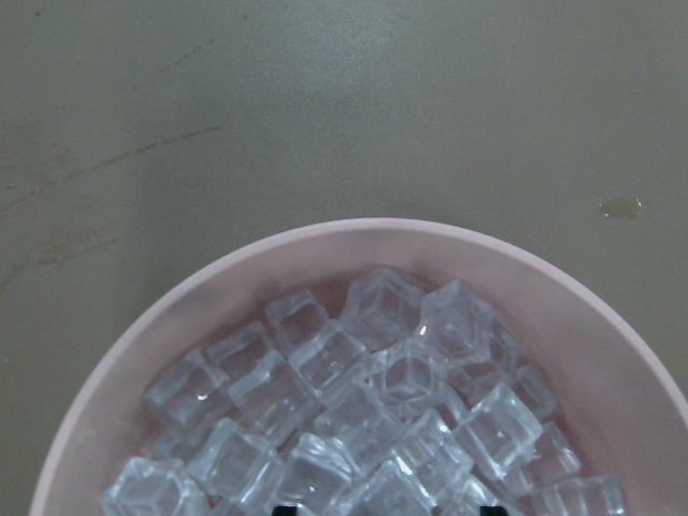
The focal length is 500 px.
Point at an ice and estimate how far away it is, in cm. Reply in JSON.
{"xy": [152, 488], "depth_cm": 17.0}
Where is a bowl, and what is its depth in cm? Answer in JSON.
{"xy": [625, 409], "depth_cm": 16.5}
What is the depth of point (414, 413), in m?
0.181
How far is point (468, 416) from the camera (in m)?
0.181
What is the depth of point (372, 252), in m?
0.168
